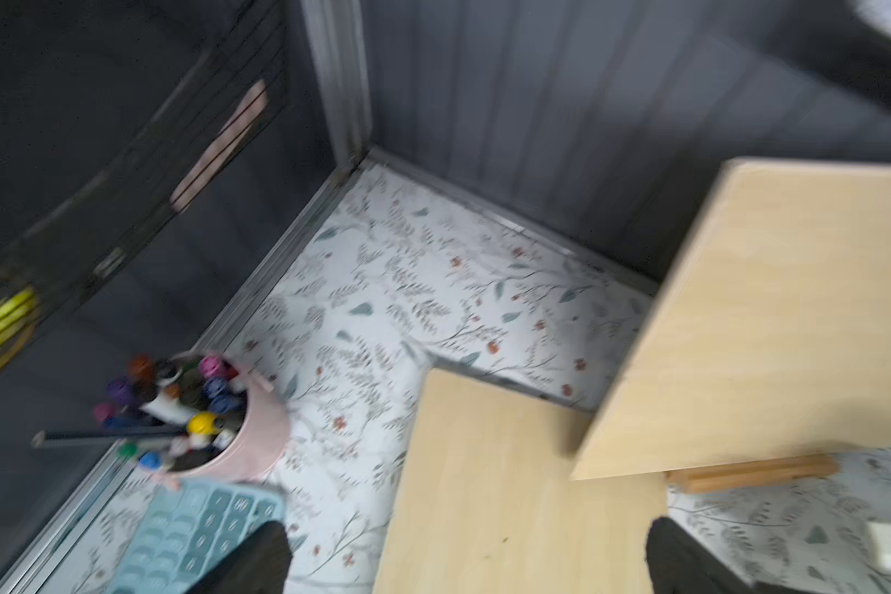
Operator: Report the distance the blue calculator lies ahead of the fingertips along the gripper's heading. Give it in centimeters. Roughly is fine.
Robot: 17 centimetres
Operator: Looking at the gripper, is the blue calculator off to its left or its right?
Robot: left
